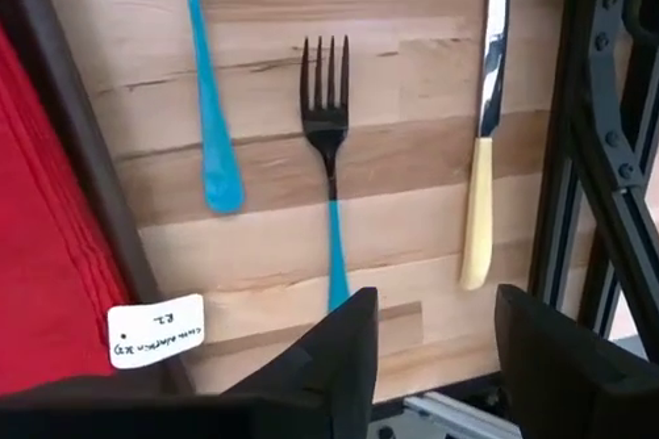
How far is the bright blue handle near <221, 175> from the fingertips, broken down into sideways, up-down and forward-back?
104 mm left; 2 mm up; 132 mm forward.

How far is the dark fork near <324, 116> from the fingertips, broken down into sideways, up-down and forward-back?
49 mm left; 31 mm up; 150 mm forward.

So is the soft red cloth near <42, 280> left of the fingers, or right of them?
Left.

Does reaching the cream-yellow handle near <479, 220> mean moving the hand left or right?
Right.

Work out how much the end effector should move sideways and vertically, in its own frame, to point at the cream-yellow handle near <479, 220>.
49 mm right; 41 mm down.

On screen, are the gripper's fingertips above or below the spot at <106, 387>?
Above.

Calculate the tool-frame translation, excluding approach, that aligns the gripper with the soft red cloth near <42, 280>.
195 mm left; 47 mm down.

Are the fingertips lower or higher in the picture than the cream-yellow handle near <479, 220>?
Lower.

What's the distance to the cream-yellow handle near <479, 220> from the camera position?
291 mm.

